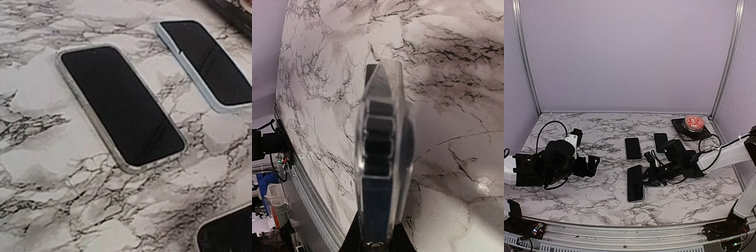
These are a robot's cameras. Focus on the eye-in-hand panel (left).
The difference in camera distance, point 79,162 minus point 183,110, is -8.4 cm.
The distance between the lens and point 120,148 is 33.0 cm.
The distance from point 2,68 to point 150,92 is 15.0 cm.
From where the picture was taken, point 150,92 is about 38.8 cm away.
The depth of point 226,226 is 27.9 cm.
